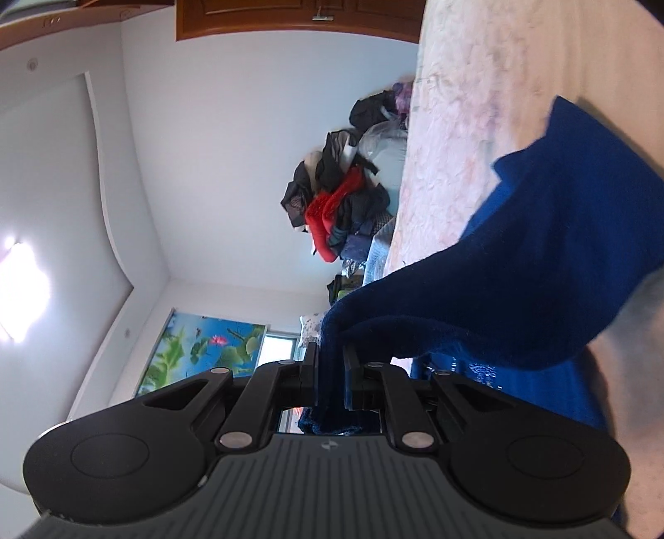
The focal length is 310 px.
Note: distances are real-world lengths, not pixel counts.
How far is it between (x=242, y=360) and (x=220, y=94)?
224.7 cm

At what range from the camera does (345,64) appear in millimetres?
1677

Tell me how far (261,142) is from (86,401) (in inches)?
105.01

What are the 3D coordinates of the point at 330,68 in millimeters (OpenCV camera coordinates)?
(-2, -1367, 1698)

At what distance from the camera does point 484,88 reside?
0.796 feet

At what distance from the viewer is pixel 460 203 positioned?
32.7cm

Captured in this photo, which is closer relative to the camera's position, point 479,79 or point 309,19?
point 479,79

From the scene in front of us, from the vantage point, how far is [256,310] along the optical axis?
3.07 m

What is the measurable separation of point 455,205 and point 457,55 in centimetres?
20.2

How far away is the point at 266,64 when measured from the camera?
168.9cm

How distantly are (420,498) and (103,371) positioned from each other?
3.10 m

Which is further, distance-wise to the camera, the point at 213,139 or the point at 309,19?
the point at 213,139

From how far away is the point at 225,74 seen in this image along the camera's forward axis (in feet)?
5.69

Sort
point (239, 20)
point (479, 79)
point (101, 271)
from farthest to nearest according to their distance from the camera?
point (101, 271), point (239, 20), point (479, 79)

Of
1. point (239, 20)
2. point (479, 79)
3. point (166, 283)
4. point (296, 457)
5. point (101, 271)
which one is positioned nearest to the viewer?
point (296, 457)

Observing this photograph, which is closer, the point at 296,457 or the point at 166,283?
the point at 296,457

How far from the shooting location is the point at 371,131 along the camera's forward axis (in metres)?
1.68

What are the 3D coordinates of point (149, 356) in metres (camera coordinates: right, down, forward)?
(-1.774, 0.788, 2.564)

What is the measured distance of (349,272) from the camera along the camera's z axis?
6.530 ft

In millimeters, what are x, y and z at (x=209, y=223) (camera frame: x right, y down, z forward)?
(-1124, -484, 2664)

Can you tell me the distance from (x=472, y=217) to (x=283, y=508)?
0.969 ft

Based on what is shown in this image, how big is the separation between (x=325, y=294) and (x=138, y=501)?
3.15 m

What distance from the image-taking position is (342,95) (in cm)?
182.6
